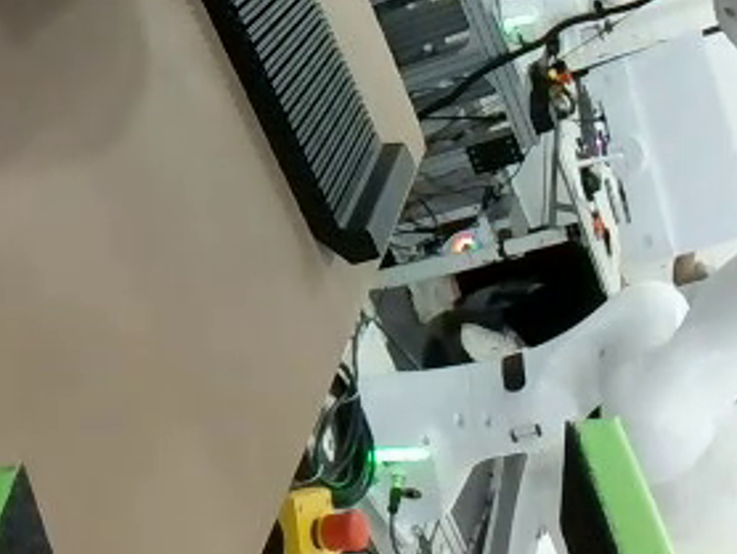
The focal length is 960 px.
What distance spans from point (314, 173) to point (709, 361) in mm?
437

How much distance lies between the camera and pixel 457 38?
2817 mm

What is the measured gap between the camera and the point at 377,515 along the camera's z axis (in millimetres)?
1049

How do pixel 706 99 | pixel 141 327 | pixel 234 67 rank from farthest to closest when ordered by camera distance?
1. pixel 706 99
2. pixel 234 67
3. pixel 141 327

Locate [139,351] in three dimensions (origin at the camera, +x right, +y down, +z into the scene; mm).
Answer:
(-134, 45, 554)

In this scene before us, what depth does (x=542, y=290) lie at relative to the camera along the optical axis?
126.17 inches

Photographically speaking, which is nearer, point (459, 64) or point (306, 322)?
point (306, 322)

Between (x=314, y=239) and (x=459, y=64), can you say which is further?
(x=459, y=64)

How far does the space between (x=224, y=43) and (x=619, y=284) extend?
7.934ft

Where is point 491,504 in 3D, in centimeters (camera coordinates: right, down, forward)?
(45.6, 81.7, 339.2)

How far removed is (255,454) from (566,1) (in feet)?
7.83

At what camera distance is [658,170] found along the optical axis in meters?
2.85

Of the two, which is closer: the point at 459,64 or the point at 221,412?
the point at 221,412

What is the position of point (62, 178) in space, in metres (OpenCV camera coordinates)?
(-0.171, -0.054, 0.518)

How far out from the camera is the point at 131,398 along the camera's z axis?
538 millimetres

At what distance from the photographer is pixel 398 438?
1082 millimetres

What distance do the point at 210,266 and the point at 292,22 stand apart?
0.913 ft

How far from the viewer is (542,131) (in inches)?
109.19

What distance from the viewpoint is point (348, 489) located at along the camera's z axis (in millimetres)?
1015

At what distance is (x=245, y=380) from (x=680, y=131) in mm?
2402

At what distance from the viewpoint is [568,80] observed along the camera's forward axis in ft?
9.39

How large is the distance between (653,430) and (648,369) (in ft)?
0.20

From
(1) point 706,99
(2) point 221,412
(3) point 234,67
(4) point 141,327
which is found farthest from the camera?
(1) point 706,99
